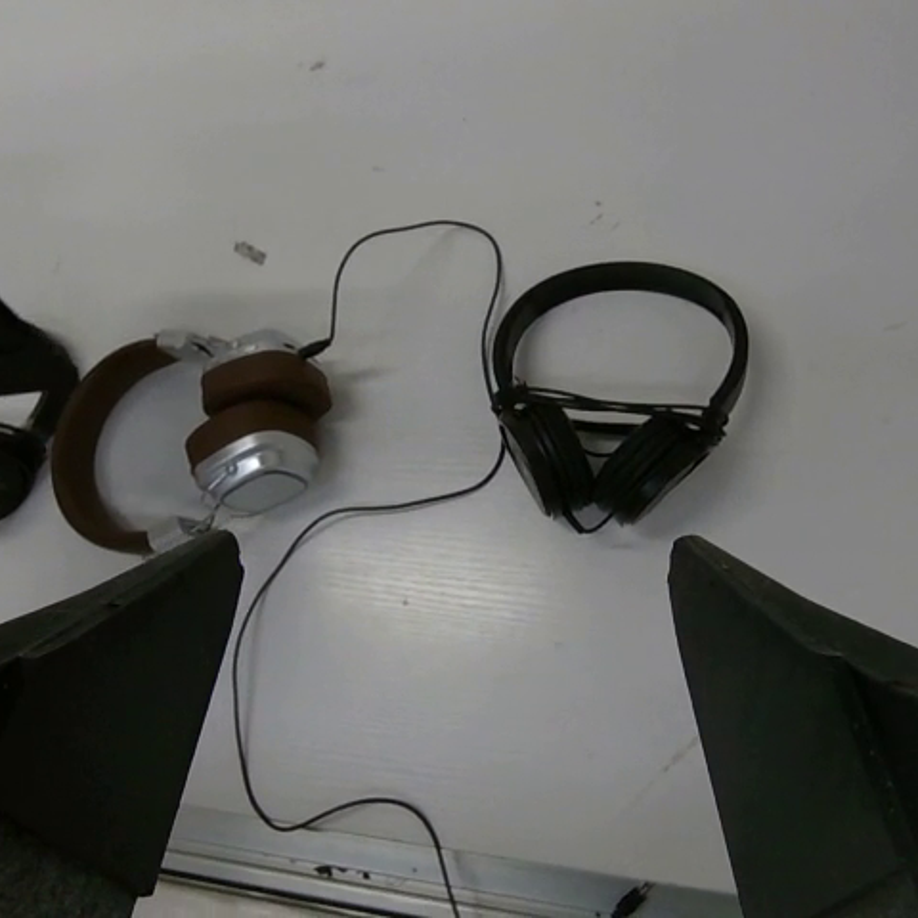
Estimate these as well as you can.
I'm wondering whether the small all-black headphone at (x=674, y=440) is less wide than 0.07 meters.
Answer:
nope
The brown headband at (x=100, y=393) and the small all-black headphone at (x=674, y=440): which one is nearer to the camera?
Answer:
the small all-black headphone
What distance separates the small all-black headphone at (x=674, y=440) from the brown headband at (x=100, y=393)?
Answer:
about 0.405 meters
